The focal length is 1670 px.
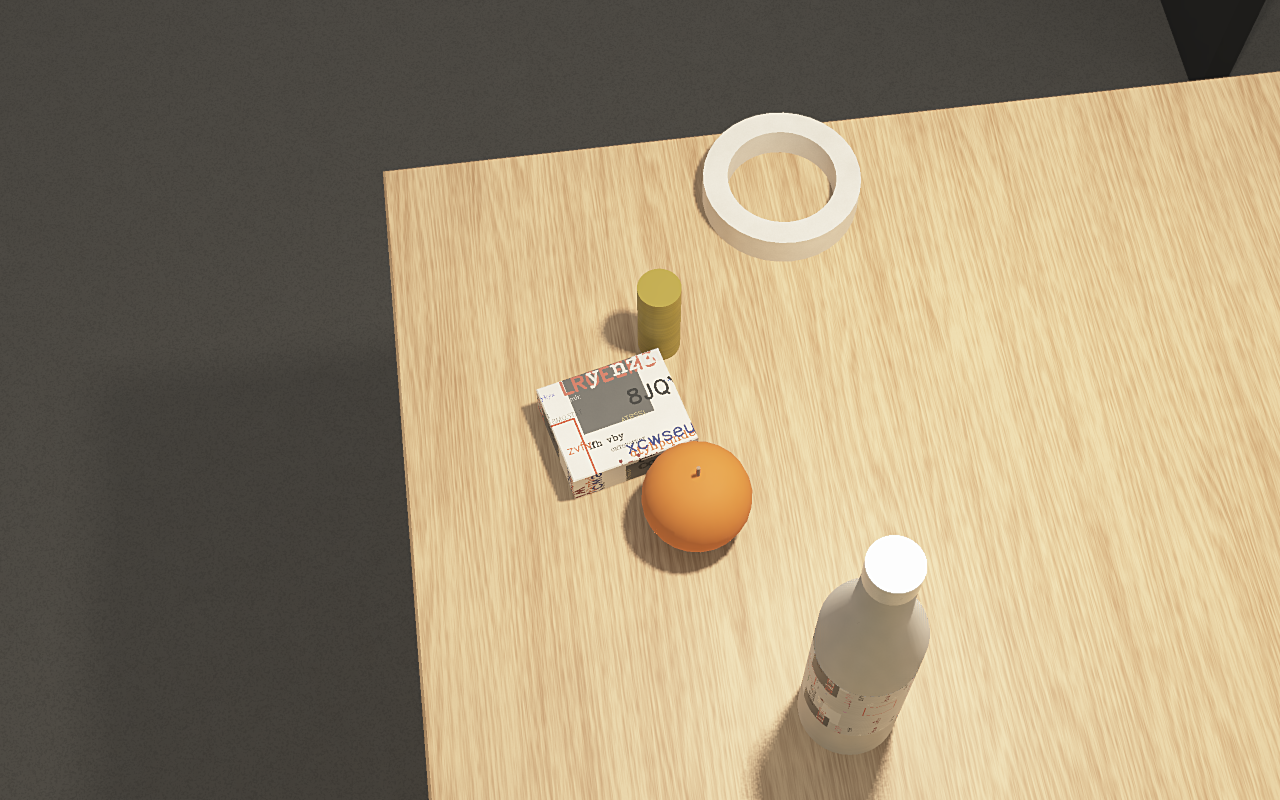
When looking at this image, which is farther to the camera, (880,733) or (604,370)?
(604,370)

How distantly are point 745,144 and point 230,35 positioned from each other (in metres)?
1.346

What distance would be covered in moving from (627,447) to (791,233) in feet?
0.650

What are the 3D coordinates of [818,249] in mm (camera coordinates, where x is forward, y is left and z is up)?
(1155, -124, 104)

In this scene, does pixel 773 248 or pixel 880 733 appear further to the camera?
pixel 773 248

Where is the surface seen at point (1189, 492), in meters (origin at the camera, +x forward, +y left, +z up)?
(1.075, -0.354, -0.060)

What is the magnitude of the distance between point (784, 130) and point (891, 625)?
1.502ft

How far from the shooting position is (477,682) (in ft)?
3.348

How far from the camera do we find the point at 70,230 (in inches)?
85.36

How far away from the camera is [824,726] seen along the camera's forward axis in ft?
3.174

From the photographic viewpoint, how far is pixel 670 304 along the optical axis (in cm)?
106.1

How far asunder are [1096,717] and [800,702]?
0.181m

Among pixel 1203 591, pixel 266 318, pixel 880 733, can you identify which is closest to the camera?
pixel 880 733

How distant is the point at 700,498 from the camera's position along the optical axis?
100.8 centimetres

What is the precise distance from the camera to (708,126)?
2238mm

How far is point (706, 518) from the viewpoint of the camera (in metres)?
1.010

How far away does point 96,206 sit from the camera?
218.5 cm
